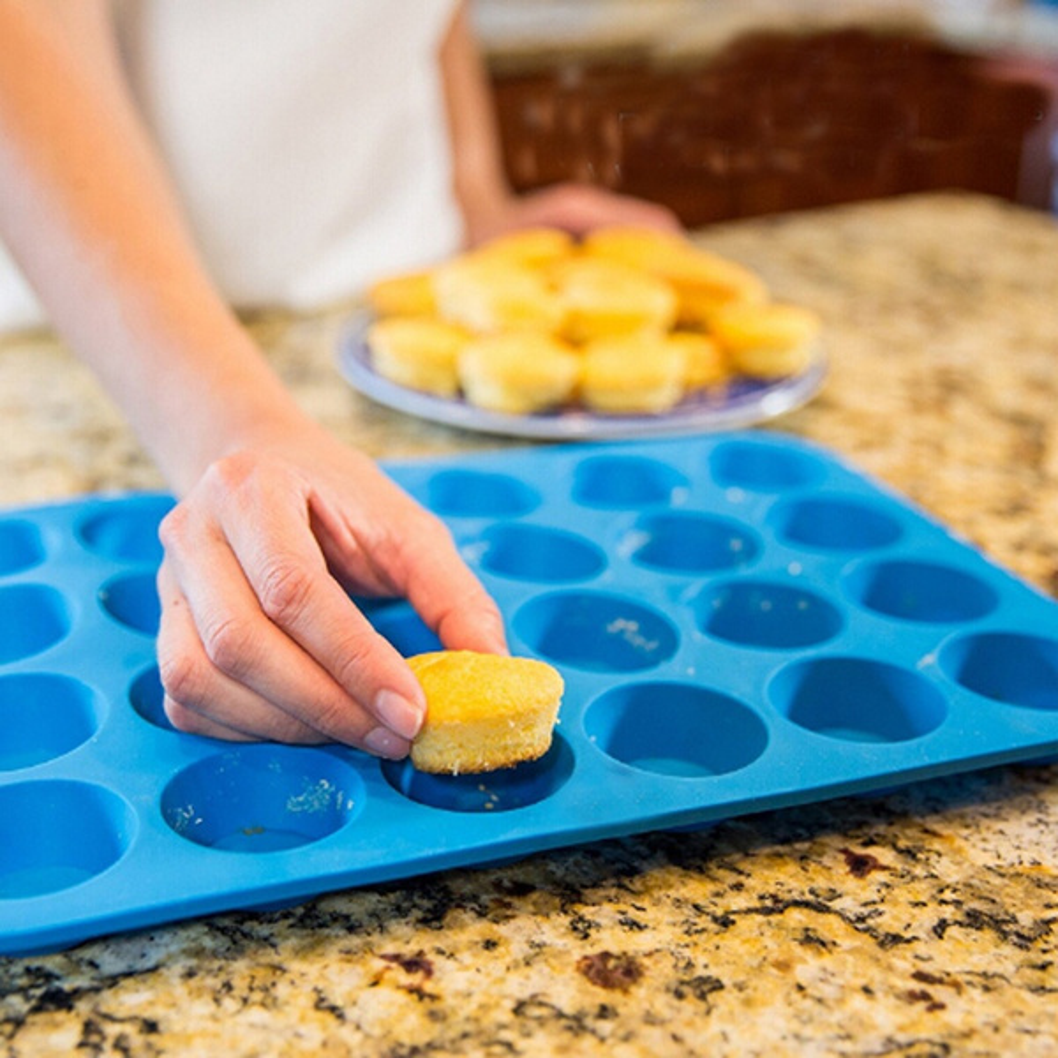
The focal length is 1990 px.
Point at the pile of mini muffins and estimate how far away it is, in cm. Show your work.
Location: (582, 323)
Edges: (367, 330), (819, 323)
Apparent size = √((819 − 367)² + (330 − 323)²) = 452 px
Actual size ≈ 17.2 cm
Distance from the camera = focal length × actual size / apparent size = 1990 × 17.2 / 452 = 75.7 cm
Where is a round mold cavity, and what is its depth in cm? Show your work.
Location: (261, 799)
Edges: (163, 808), (362, 790)
Apparent size = √((362 − 163)² + (808 − 790)²) = 200 px
Actual size ≈ 5.2 cm
Distance from the camera = focal length × actual size / apparent size = 1990 × 5.2 / 200 = 51.7 cm
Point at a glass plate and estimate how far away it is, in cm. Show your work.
Location: (579, 418)
Edges: (346, 379), (801, 404)
Apparent size = √((801 − 346)² + (404 − 379)²) = 456 px
Actual size ≈ 16.5 cm
Distance from the camera = focal length × actual size / apparent size = 1990 × 16.5 / 456 = 72.0 cm
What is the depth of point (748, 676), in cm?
54.9
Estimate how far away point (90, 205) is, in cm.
60.5
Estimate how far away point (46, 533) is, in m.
0.608
